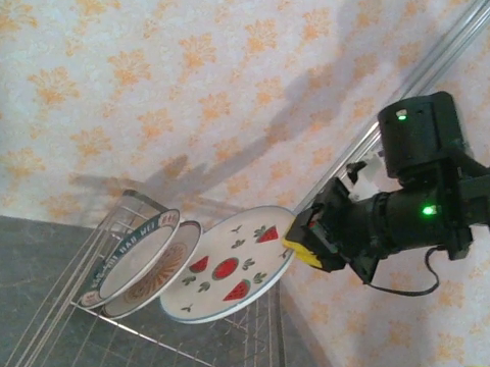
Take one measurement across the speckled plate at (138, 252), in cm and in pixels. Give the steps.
True size ≈ 17.4 cm
Edge pixels: (89, 307), (176, 209)
Size in the image = √((176 - 89)² + (307 - 209)²) = 131 px
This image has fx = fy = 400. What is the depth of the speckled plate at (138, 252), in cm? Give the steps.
Distance = focal length × true size / size in the image = 400 × 17.4 / 131 = 53.1 cm
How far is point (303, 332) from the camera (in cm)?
88.6
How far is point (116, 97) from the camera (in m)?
0.540
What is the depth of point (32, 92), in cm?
48.5
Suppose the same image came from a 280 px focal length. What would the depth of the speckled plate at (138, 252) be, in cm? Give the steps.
Distance = focal length × true size / size in the image = 280 × 17.4 / 131 = 37.2 cm
